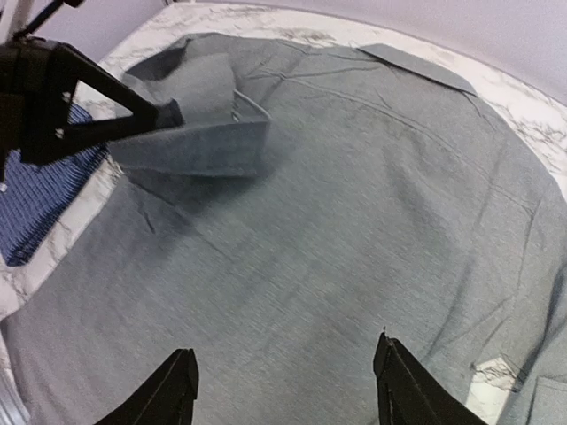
[INFO] the grey cloth at 399,212 forward distance from tips along the gripper's axis: 166 mm.
[INFO] the grey cloth at 399,212 left-right relation to gripper: Right.
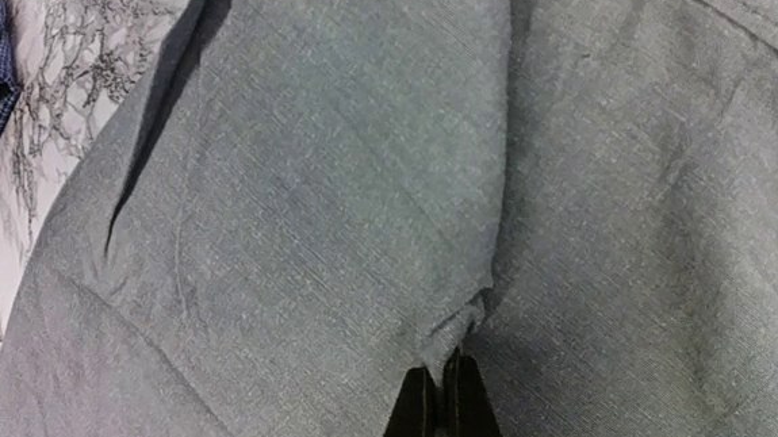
[INFO] the pinched grey cloth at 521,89 forward distance from tips along the gripper's axis: 54 mm.
[INFO] the pinched grey cloth left-right relation to gripper: Right.
